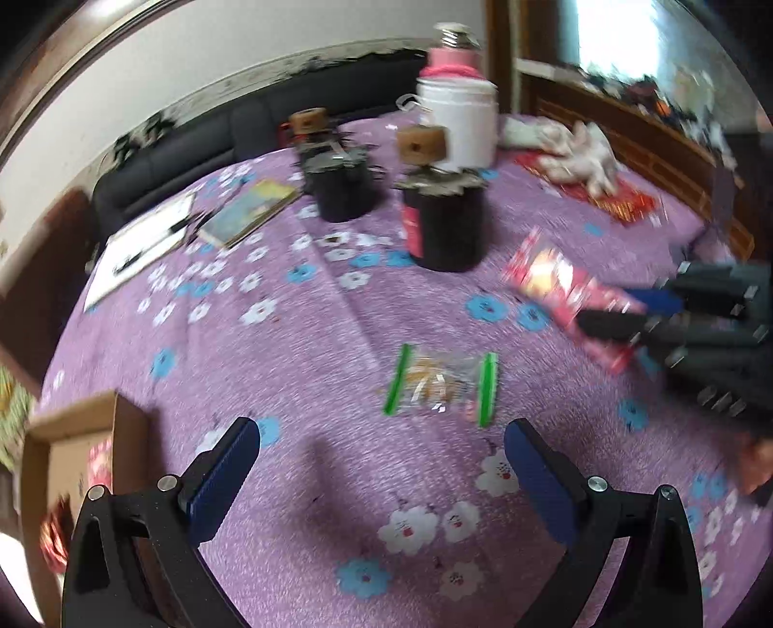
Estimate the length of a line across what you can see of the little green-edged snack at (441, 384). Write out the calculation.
Physical size ~ 5.4 cm
Endpoints: (393, 378), (496, 391)
Size in pixels = sqrt((496 - 393)**2 + (391 - 378)**2) = 104 px
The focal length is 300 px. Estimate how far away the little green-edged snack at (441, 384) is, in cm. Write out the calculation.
Depth = focal length * physical size / size in pixels = 300 * 5.4 / 104 = 15.6 cm
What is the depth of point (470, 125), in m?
0.24
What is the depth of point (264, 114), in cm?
89.8
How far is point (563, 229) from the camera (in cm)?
19.7
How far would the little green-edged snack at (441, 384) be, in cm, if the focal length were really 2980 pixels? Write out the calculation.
Depth = focal length * physical size / size in pixels = 2980 * 5.4 / 104 = 154.7 cm
